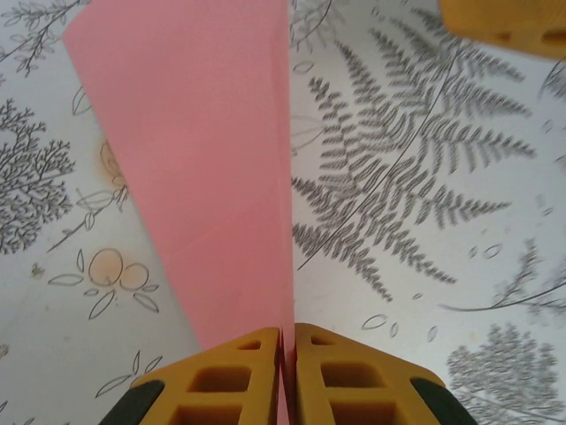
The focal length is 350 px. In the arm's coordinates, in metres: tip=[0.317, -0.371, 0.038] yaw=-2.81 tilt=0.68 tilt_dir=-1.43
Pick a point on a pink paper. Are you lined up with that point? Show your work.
Pink paper: at (186, 77)
Going straight down, the gripper lands at: (273, 330)
Error right in the image ≈ -0.034 m
Error up in the image ≈ 0.094 m
Image right, in the arm's axes = (cos(yaw), sin(yaw)) = (cos(-2.81), sin(-2.81)) = (-0.946, -0.326)
Image up, in the arm's axes = (-sin(yaw), cos(yaw)) = (0.326, -0.946)
Move = error right × image right + error up × image up = -0.034 × (-0.946, -0.326) + 0.094 × (0.326, -0.946) = (0.063, -0.078) m
Target = tip + move = (0.317, -0.371) + (0.063, -0.078) = (0.380, -0.449) m
Length of the move = √(0.063² + (-0.078)²) = 0.100 m
Lined up (within 0.02 m)? 0.100 ≥ 0.02, so no
